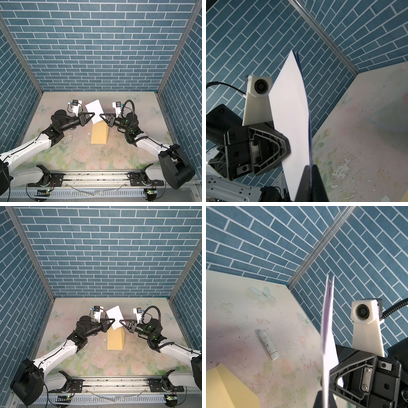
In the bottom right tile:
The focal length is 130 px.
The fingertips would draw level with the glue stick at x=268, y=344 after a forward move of 28cm.
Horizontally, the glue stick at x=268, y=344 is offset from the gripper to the left.
